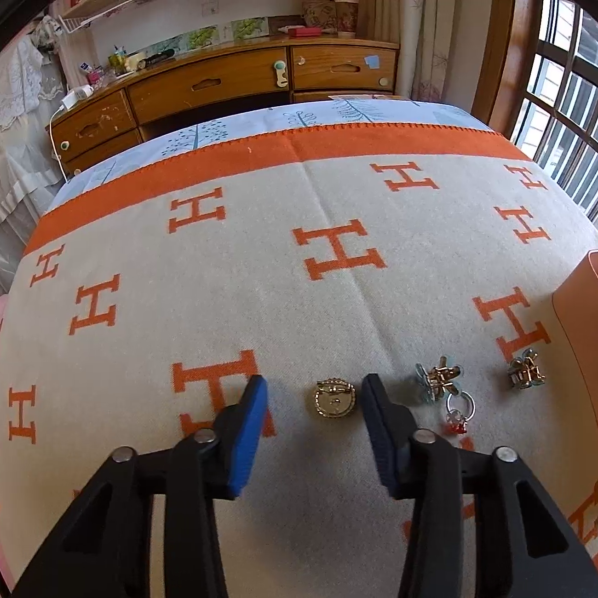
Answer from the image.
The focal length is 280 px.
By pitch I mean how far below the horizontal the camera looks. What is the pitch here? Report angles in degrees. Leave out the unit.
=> 57
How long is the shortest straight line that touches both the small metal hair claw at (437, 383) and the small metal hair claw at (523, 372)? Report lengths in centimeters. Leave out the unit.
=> 3.4
